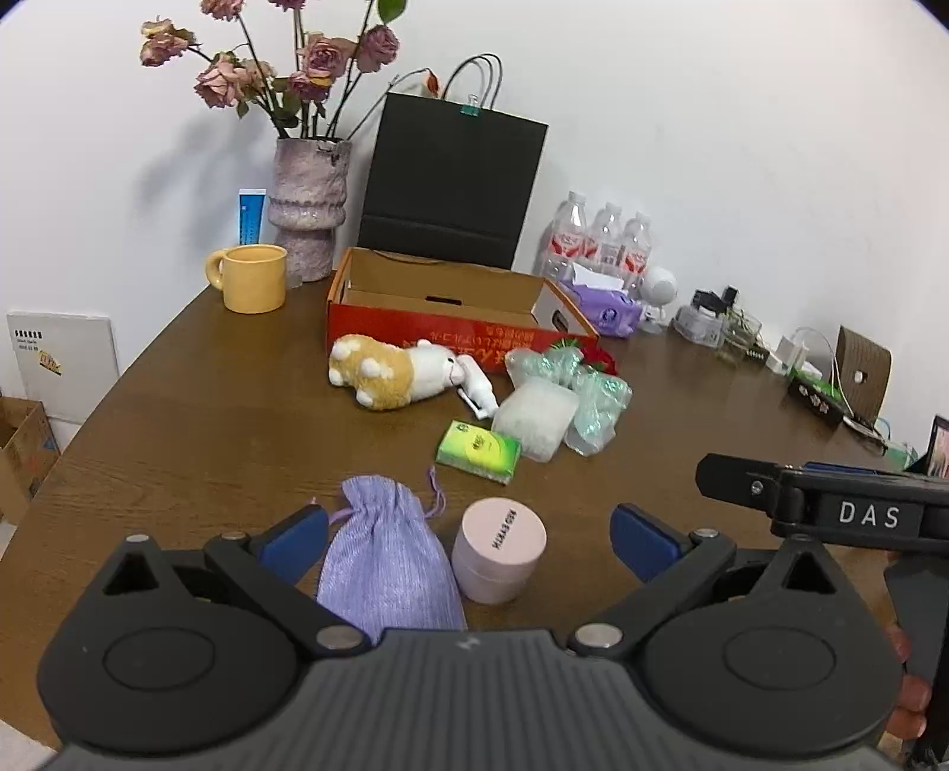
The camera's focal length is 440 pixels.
<question>Measuring in pixels up from the bottom edge of the photo, is the green tissue pack at a greater height than the yellow mug?</question>
<answer>No</answer>
<question>First claim: the purple drawstring pouch is closer to the camera than the yellow mug. Second claim: the yellow mug is closer to the camera than the purple drawstring pouch. Which should be accepted, the first claim or the second claim?</question>
<answer>The first claim</answer>
<question>Suppose you list the objects from nearest to farthest relative to the camera. Is the yellow mug listed later than the purple drawstring pouch?</question>
<answer>Yes</answer>
<question>To tow the green tissue pack over to the yellow mug, which way should the robot drag it, left or right?</question>
<answer>Left</answer>
<question>If the green tissue pack slides right in the image, does the sideways gap between it and the yellow mug get smaller?</question>
<answer>No</answer>
